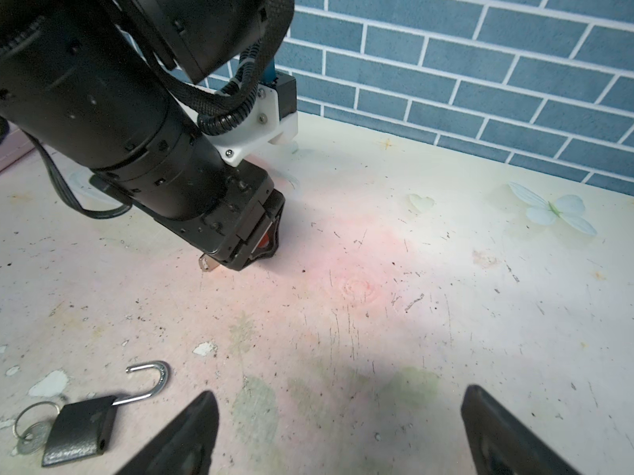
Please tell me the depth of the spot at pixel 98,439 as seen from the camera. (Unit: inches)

6.8 inches

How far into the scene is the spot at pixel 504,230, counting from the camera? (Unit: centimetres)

31.6 centimetres

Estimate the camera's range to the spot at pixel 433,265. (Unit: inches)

11.0 inches

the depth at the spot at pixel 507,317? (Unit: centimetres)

24.1 centimetres

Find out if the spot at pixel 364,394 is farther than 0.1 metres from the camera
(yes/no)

Yes

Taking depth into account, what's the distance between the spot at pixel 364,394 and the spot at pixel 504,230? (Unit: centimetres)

26.0 centimetres

